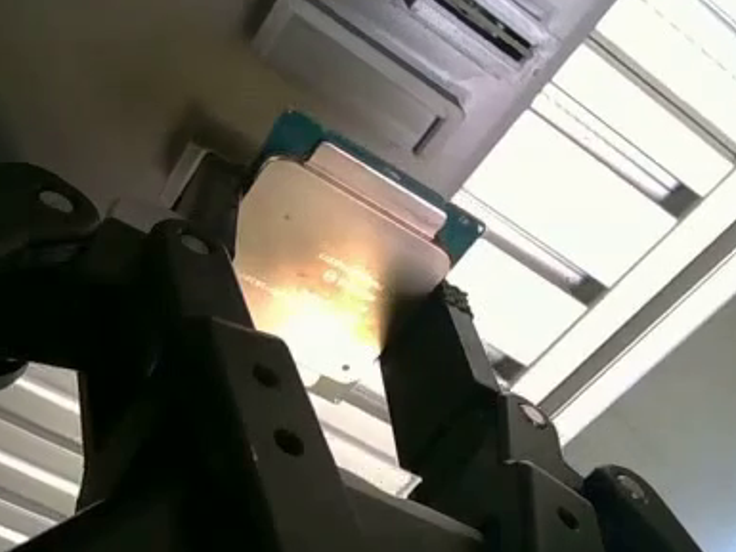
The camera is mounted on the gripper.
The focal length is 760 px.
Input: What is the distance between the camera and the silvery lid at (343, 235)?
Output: 13.8 cm
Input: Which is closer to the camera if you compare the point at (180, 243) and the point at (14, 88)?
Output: The point at (180, 243)
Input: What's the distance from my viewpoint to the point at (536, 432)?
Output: 11.9 cm
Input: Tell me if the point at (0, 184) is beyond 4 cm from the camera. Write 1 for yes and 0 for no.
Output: 1
